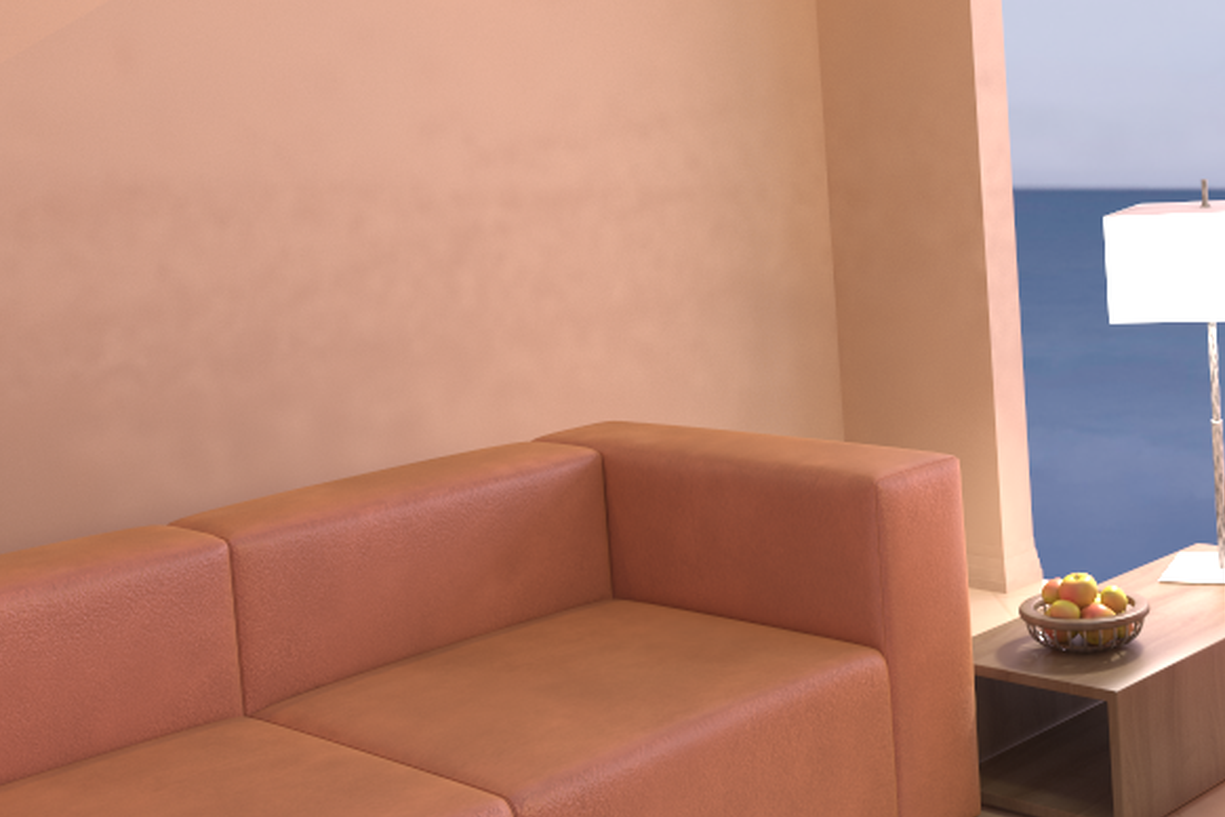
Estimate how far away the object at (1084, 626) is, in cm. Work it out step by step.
Edge pixels: (1020, 615), (1149, 613)
True size ≈ 23.3 cm
Size in the image = √((1149 - 1020)² + (615 - 613)²) = 129 px
Focal length ≈ 1870 px
Distance = focal length · true size / size in the image = 1870 · 23.3 / 129 = 337.8 cm
